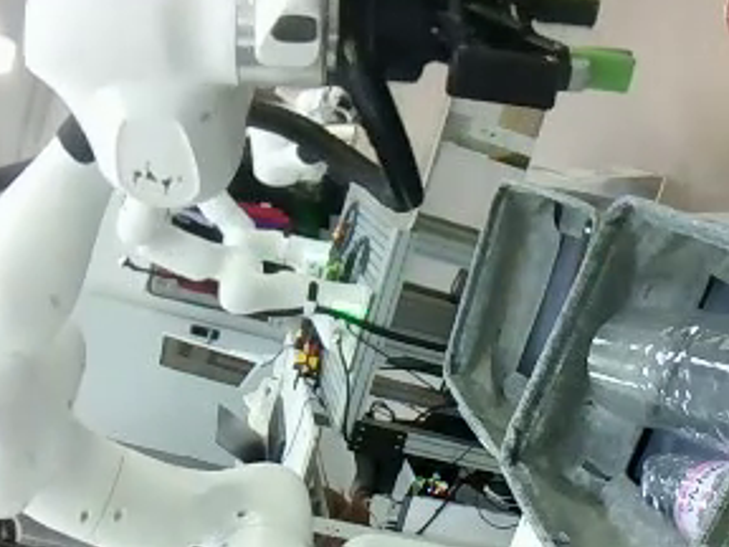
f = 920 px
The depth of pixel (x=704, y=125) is 708 millimeters.
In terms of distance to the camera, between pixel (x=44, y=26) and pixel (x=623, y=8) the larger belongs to pixel (x=623, y=8).
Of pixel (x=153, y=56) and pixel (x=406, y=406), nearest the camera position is pixel (x=153, y=56).
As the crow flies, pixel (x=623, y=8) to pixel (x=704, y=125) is 282 millimeters.
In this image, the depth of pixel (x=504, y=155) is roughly 2497 millimeters.
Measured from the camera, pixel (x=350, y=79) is 482 millimeters away.
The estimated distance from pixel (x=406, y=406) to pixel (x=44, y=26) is 2168 millimeters.
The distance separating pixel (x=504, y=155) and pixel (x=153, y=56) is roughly 2086 millimeters.
